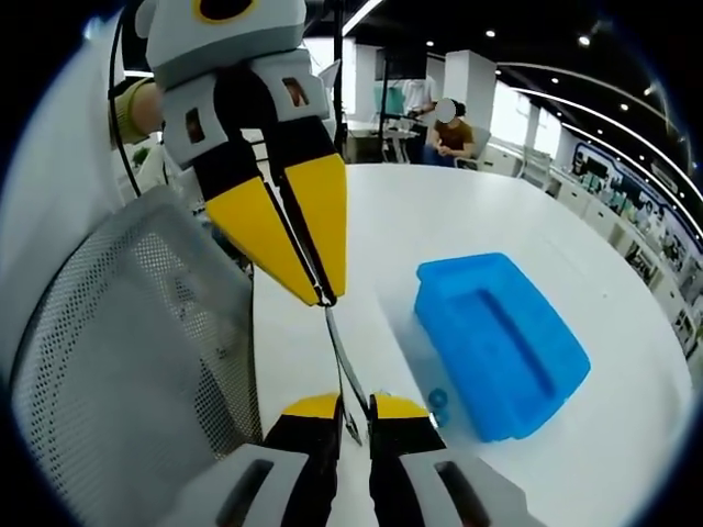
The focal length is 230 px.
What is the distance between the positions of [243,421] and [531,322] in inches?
11.40

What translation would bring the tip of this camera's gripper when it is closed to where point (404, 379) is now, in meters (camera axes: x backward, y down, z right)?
(-0.052, 0.020, 0.037)

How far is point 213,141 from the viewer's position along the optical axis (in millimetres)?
61

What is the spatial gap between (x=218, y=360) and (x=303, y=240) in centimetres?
17.0

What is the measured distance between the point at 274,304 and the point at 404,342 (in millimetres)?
137

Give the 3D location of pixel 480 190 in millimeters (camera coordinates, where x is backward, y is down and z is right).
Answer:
(-571, -265, 368)

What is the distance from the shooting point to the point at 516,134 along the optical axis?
361.4 cm

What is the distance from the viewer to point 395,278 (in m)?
0.27

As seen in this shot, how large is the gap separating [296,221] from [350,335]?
0.15m

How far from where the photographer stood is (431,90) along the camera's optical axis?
174.7 cm

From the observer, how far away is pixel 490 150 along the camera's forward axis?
2.56 metres

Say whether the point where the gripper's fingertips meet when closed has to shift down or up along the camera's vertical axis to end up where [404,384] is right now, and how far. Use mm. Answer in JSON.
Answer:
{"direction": "down", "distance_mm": 23}

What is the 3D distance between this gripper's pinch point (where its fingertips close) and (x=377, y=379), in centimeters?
5.7

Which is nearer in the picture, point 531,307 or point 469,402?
point 469,402

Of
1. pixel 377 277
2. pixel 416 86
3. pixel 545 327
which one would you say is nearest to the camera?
pixel 545 327

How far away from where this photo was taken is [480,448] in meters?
0.13

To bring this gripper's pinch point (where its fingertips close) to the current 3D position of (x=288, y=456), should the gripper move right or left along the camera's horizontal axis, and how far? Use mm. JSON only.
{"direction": "left", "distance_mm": 23}

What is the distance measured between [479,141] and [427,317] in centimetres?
224.8

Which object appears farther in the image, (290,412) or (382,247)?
(382,247)

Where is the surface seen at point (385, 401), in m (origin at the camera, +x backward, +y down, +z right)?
(-0.091, 0.052, 0.013)

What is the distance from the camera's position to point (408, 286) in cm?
26.0

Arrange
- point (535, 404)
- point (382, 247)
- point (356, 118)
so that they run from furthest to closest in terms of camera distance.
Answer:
point (356, 118), point (382, 247), point (535, 404)

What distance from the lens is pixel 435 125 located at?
68.09 inches

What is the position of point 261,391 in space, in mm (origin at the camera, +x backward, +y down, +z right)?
(-162, 89, -75)

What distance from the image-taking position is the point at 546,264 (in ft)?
1.03

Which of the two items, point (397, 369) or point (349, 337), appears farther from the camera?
point (349, 337)

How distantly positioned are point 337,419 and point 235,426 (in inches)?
5.36
